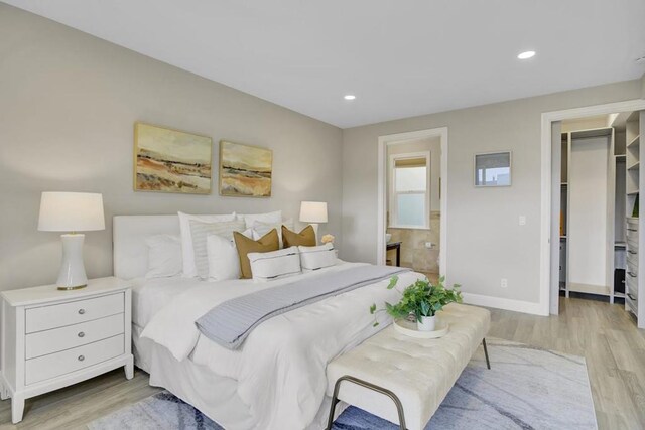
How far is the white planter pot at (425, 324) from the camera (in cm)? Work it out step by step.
Endpoints: (416, 323), (436, 323)
Real size ≈ 11.8 cm
Size in pixels = 436 - 416 = 20 px
Focal length ≈ 340 px
Distance = focal length · real size / size in pixels = 340 · 11.8 / 20 = 200.6 cm
